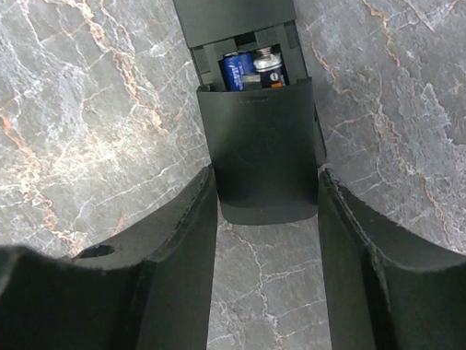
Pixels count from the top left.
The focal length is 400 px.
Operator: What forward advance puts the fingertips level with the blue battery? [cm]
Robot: 1.9 centimeters.
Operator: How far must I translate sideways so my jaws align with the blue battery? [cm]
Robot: 1.0 centimeters left.
